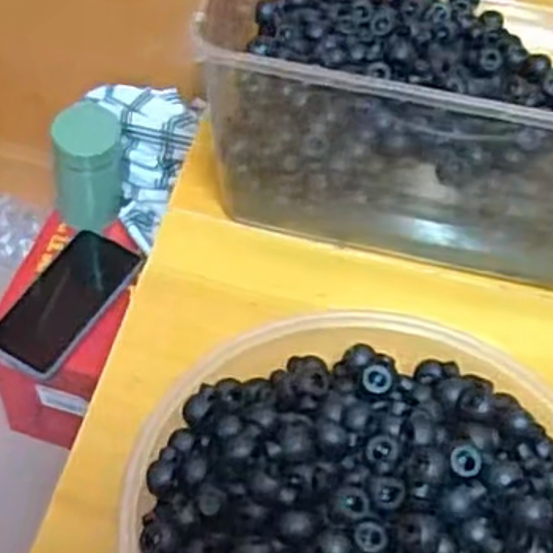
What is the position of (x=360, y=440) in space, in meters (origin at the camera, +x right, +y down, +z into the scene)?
(0.037, 0.075, 0.435)

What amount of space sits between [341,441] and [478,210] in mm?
163

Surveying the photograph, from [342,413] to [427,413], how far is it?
0.041 m

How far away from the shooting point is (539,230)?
52.1 cm

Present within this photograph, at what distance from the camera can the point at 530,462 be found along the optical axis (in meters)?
0.455

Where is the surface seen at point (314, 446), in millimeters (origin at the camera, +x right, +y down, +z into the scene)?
(16, 76, 425)

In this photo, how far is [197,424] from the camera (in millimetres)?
445

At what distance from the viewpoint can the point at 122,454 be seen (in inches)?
17.34

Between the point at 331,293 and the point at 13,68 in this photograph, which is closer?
the point at 331,293

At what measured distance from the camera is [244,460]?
42.1 centimetres

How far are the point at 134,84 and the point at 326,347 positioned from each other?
0.521m

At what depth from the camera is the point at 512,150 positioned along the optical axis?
0.555 metres

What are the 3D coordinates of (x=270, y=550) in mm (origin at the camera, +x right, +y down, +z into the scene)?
(-3, 117, 401)

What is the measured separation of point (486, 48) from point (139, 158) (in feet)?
1.237

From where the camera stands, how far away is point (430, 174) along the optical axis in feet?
1.712

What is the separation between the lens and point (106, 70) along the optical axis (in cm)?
93.1

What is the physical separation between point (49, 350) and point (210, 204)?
35.5 cm

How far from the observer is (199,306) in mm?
525

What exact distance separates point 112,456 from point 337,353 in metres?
0.127
